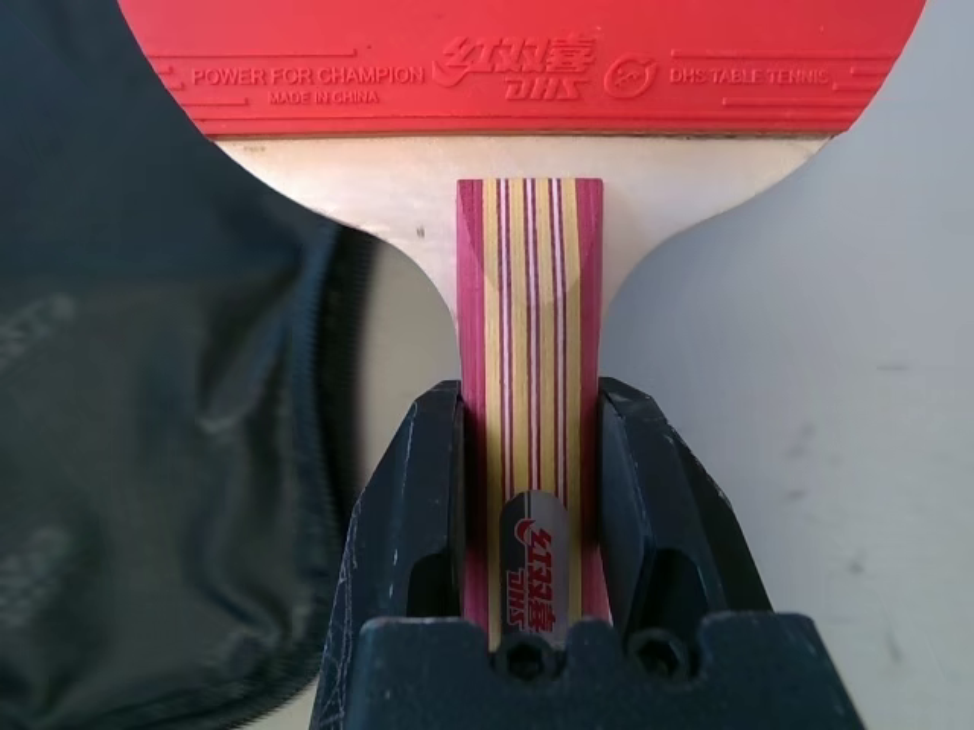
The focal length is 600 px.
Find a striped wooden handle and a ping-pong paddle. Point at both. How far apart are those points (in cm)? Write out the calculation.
Striped wooden handle: at (528, 234), depth ~ 10.1 cm
Ping-pong paddle: at (661, 110), depth ~ 10.2 cm
Gap in the image plane ~ 3.2 cm
Depth gap = 10.2 - 10.1 = 0.1 cm
Straight-line distance = sqrt(gap in the image plane**2 + depth gap**2) = sqrt(3.2**2 + 0.1**2) = 3.2 cm
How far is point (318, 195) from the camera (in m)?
0.107
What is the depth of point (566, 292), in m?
0.101
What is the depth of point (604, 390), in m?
0.110
